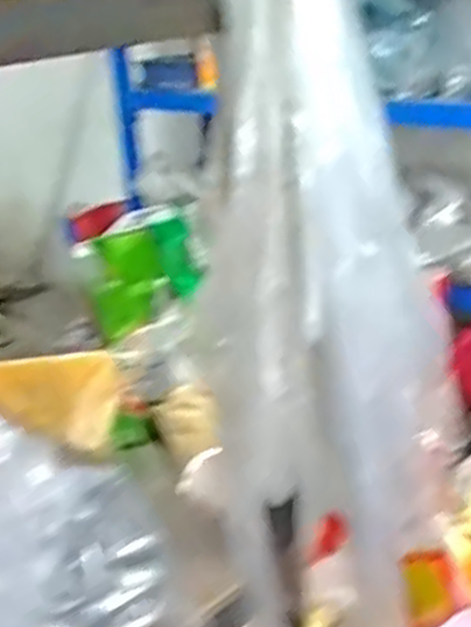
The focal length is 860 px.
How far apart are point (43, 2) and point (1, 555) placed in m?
0.328

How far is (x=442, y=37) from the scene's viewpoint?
2083mm

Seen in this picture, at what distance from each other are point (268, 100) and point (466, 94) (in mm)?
1683

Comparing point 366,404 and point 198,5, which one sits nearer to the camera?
point 198,5

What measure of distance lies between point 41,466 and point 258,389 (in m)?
0.149

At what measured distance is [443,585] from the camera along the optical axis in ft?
3.314

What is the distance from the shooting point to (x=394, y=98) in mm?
2097

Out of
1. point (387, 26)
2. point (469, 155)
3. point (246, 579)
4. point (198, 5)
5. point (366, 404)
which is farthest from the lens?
point (387, 26)

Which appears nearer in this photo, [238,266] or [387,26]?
[238,266]

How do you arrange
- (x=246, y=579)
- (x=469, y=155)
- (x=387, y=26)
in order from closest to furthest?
(x=246, y=579) < (x=469, y=155) < (x=387, y=26)

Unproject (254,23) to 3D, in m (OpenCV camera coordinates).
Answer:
(0.010, -0.147, 0.431)

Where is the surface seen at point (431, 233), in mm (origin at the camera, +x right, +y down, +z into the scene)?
(513, -208, 2219)

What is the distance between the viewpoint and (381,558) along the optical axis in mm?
580

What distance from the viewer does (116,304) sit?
2527 millimetres

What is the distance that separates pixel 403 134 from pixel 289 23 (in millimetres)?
1721

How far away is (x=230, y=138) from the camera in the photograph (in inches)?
18.09

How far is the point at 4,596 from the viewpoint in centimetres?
53.9

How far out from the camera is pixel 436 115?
2.040 metres

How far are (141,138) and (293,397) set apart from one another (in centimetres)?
240.8

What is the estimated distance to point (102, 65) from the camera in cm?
242.0

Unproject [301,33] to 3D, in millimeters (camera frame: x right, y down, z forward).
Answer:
(34, -144, 436)

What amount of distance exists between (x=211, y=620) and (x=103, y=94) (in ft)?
7.186
